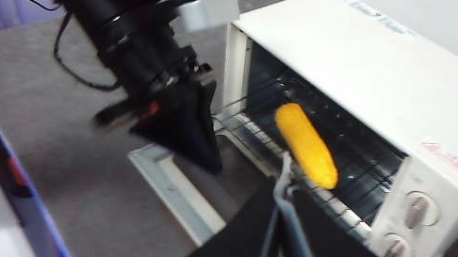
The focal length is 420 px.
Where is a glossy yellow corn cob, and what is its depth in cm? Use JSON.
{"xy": [309, 150], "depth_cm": 51.7}
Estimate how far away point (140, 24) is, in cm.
35.3
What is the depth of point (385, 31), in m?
0.589
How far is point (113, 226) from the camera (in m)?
0.525
